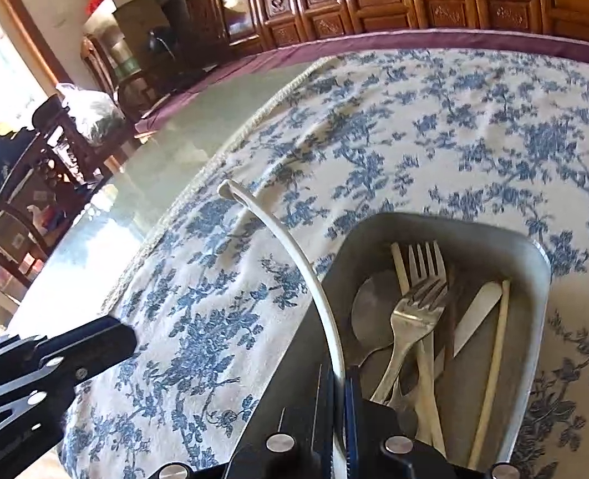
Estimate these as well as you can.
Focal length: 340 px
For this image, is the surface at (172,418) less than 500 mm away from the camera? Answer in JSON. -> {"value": true}
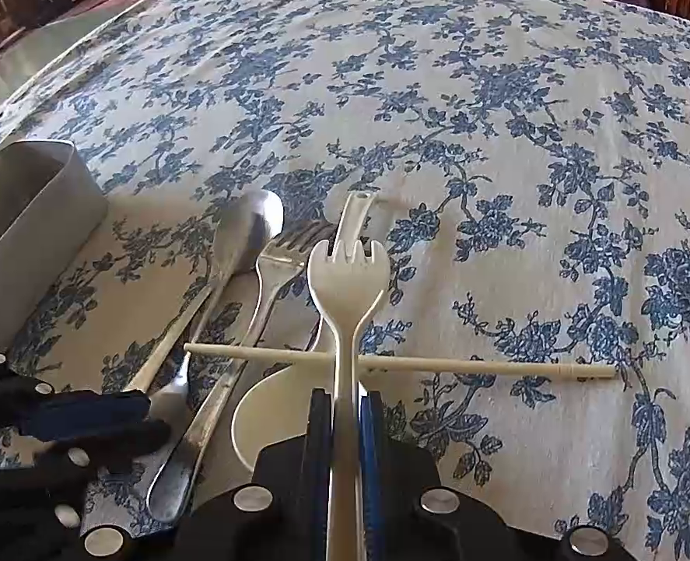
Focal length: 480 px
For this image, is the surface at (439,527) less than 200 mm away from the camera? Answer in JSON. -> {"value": true}
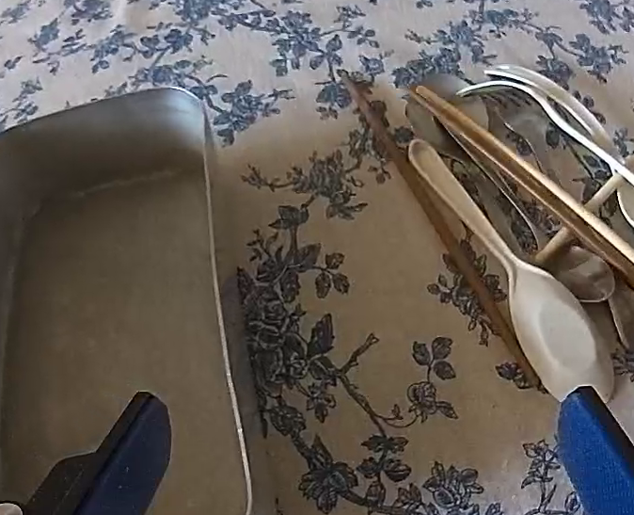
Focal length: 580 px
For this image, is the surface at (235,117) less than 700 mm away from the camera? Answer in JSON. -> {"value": true}
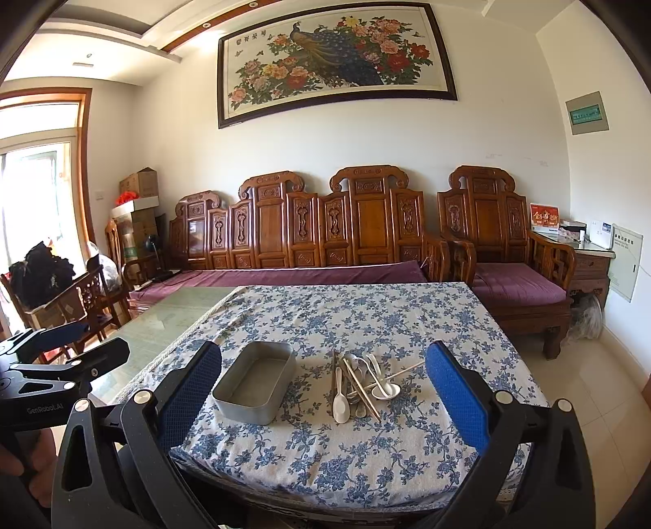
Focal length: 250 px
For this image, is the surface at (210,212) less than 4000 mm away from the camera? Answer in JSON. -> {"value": true}
